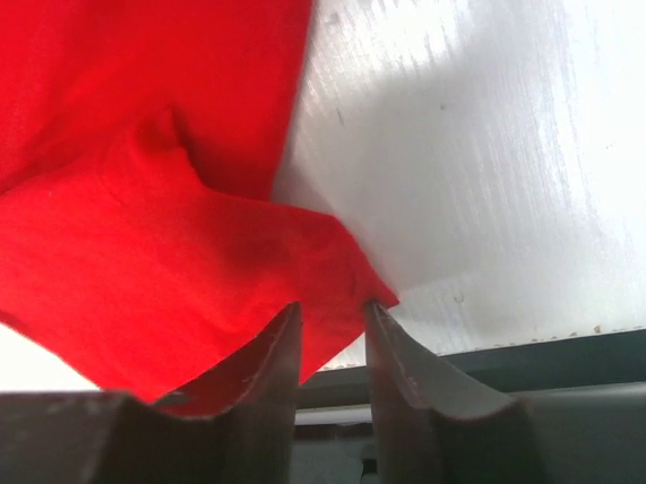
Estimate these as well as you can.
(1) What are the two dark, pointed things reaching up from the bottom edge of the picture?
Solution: They are the fingers of the gripper.
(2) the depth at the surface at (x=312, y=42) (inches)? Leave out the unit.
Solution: 4.7
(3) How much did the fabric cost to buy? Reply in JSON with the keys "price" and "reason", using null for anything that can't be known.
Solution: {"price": null, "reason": "The photo can't show what it cost."}
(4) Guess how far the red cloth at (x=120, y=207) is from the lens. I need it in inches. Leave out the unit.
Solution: 5.6
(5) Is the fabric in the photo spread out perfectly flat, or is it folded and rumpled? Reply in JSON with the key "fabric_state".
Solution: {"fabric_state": "folded and rumpled"}
